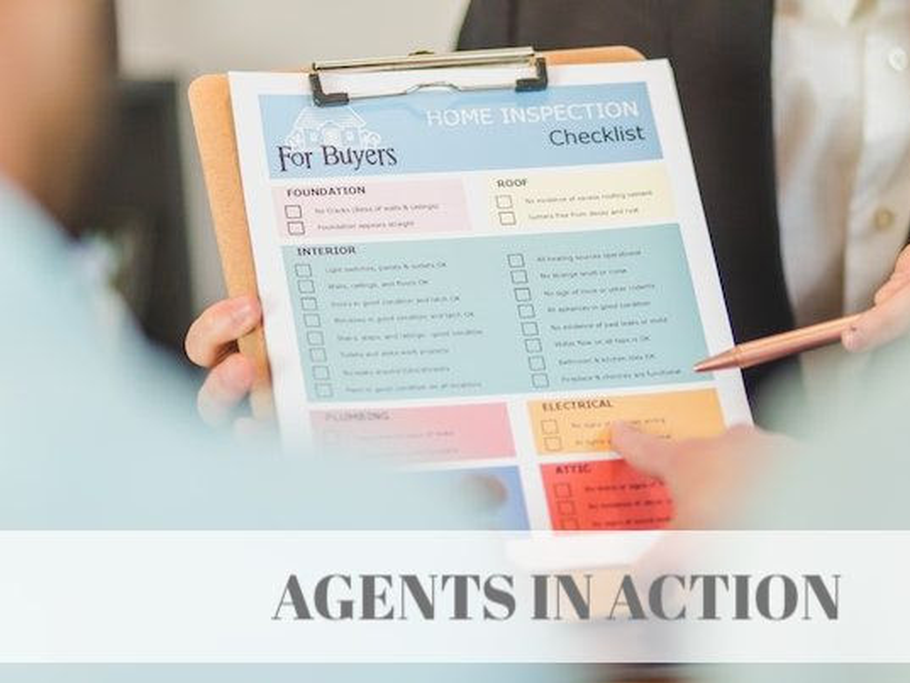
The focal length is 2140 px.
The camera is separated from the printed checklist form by 1014mm.
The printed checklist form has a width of 217mm.
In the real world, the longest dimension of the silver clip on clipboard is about 116mm.
